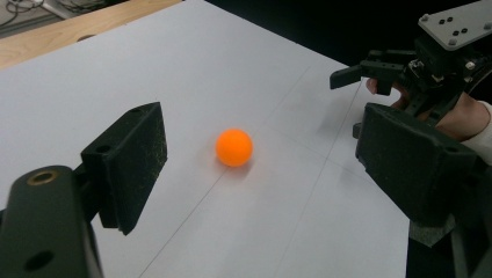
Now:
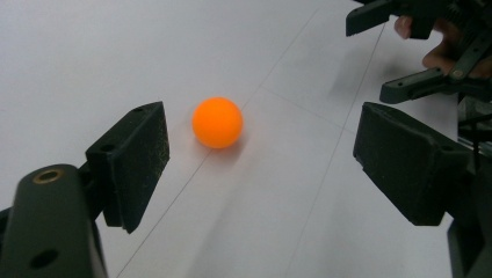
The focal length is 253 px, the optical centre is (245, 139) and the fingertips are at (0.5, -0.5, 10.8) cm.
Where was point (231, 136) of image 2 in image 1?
[244, 156]
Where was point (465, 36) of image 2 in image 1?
[410, 96]
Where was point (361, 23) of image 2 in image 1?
[342, 81]
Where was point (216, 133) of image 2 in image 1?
[234, 154]
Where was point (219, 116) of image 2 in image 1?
[237, 142]
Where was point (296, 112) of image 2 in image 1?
[291, 144]
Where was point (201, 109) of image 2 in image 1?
[223, 136]
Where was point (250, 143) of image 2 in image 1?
[256, 164]
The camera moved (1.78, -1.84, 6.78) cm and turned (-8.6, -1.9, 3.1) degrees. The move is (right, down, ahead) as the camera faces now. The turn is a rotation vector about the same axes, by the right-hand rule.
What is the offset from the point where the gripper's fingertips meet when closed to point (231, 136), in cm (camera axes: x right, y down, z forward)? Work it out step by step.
In image 1: (244, 156)
Lens distortion: small
Without the rotation = (244, 156) rotated by (8.6, 1.9, -3.1) degrees = (252, 118)
Disparity in x = 252 - 231 = 21 px
Pixels from centre = 252 - 245 = 7 px
Depth = (focal length * move right - pixels from centre * move ahead) / disparity = (253 * 1.78 - 7 * 6.78) / 21 = (450.34 - 47.46) / 21 = 402.88 / 21 = 19.2 cm
Right of the camera = (x - centre x) * depth / focal length = (231 - 245) * 19.2 / 253 = -1.1 cm
Down from the camera = (y - centre y) * depth / focal length = (136 - 139) * 19.2 / 253 = -0.2 cm
Offset = (right, down, depth) - fingertips = (-1.1, -0.2, 19.2) - (0.5, -0.5, 10.8) = (-1.6, 0.3, 8.4) cm
If I closed now, would that point be between the fingertips? no
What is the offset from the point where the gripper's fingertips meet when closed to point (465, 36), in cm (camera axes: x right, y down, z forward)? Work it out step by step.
In image 1: (410, 96)
Lens distortion: small
Without the rotation = (410, 96) rotated by (8.6, 1.9, -3.1) degrees = (426, 44)
Disparity in x = 426 - 465 = -39 px
Pixels from centre = 426 - 245 = 181 px
Depth = (focal length * move right - pixels from centre * move ahead) / disparity = (253 * 1.78 - 181 * 6.78) / (-39) = (450.34 - 1227.18) / (-39) = -776.84 / (-39) = 19.9 cm
Right of the camera ≈ 17.5 cm
Down from the camera ≈ -8.2 cm
Offset = (right, down, depth) - fingertips = (17.5, -8.2, 19.9) - (0.5, -0.5, 10.8) = (17.0, -7.7, 9.1) cm
If I closed now, would that point be between the fingertips? no
